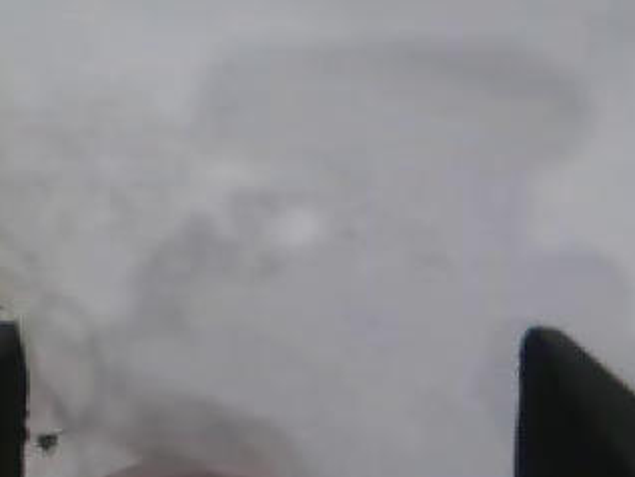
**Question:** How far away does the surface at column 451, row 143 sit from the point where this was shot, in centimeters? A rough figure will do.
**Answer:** 23cm

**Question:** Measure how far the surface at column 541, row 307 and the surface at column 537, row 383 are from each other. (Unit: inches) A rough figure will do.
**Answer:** 5in

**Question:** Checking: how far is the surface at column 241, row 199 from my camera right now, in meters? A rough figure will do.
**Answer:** 0.23m

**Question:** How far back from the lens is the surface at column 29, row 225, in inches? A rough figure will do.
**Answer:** 9in

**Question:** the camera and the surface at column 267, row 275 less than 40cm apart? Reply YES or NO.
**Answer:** YES

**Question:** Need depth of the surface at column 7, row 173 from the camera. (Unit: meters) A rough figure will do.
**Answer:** 0.24m

